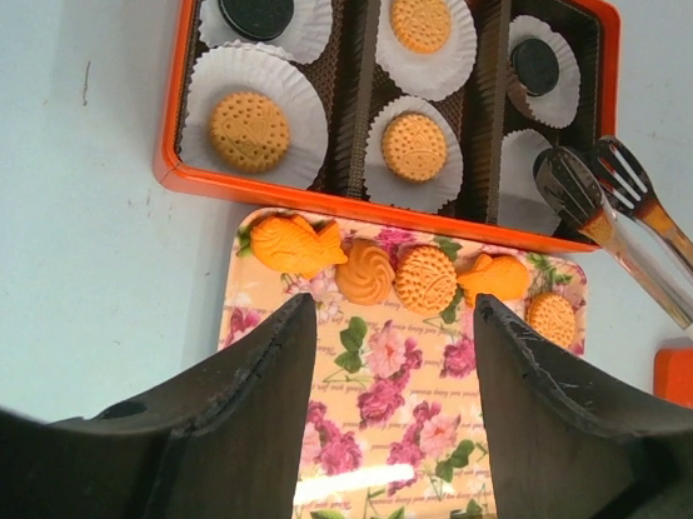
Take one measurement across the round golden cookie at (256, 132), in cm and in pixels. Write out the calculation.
True size ≈ 4.6 cm
Edges: (210, 132), (288, 132)
Apparent size = 288 − 210 = 78 px
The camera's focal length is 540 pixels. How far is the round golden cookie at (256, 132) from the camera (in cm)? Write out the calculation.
Depth = focal length × true size / apparent size = 540 × 4.6 / 78 = 31.8 cm
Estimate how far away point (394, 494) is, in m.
0.368
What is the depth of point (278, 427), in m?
0.099
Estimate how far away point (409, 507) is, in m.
0.374
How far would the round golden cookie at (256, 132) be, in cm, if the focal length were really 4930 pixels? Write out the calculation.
Depth = focal length × true size / apparent size = 4930 × 4.6 / 78 = 290.7 cm
